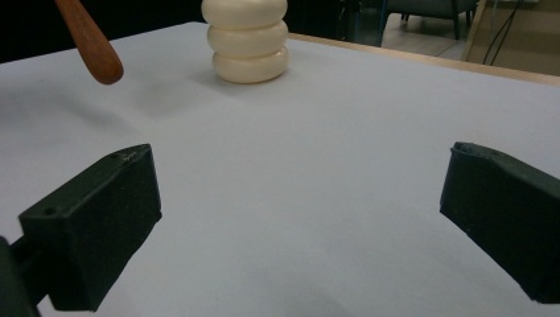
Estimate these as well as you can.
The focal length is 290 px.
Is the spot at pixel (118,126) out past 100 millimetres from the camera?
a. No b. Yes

b

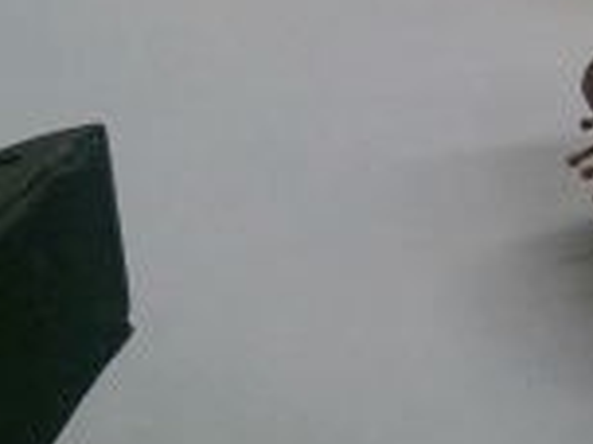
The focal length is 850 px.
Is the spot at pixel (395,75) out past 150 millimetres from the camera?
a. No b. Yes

b

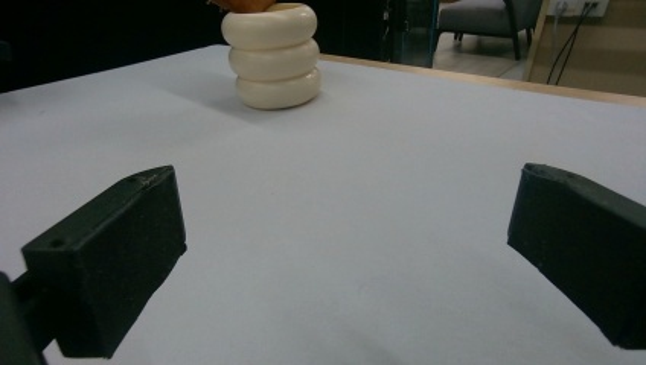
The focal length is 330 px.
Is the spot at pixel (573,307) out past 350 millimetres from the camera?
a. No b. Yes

a

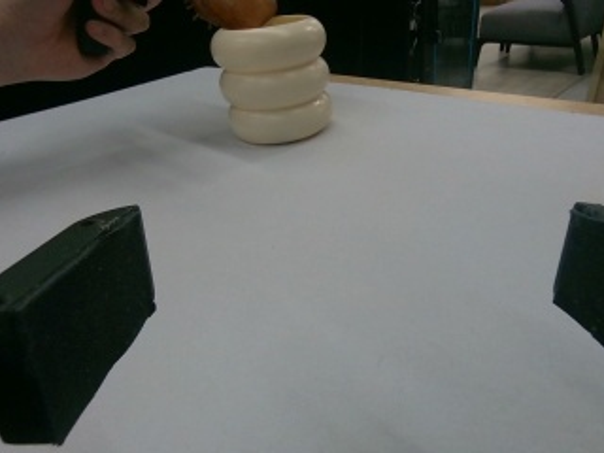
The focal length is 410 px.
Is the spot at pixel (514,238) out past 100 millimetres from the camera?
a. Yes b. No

a

